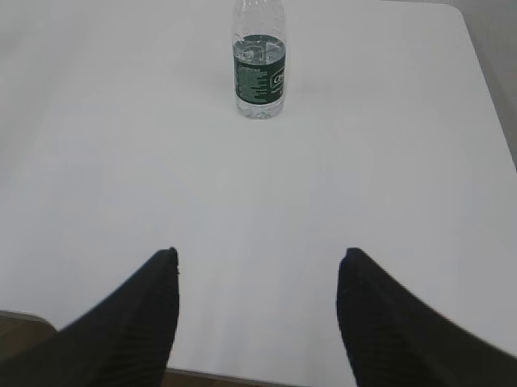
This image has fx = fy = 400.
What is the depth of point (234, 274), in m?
0.357
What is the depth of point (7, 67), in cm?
54.4
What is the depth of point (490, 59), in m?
0.713
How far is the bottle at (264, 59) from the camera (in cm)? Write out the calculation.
Physical size ≈ 5.6 cm
Edges: (233, 59), (285, 59)
Size in the image = 285 − 233 = 52 px
Depth = focal length × physical size / size in the image = 400 × 5.6 / 52 = 43.1 cm
